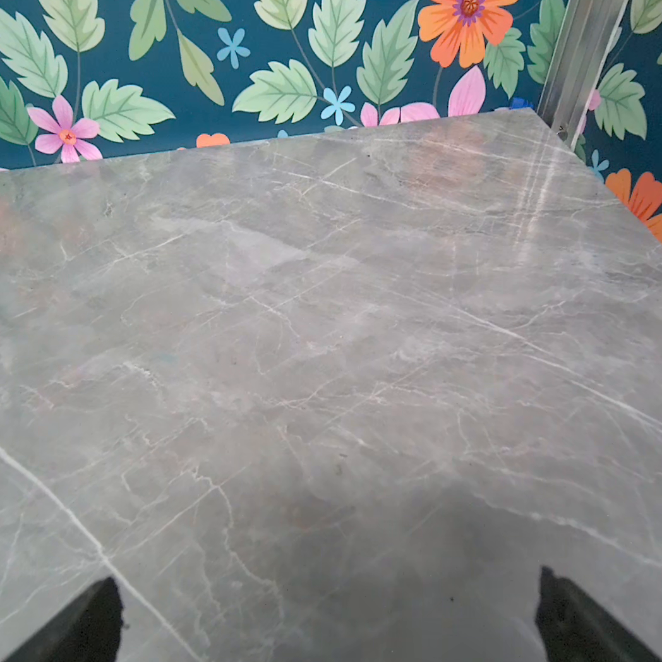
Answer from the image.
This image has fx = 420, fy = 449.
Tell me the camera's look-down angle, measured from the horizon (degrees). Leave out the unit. 47
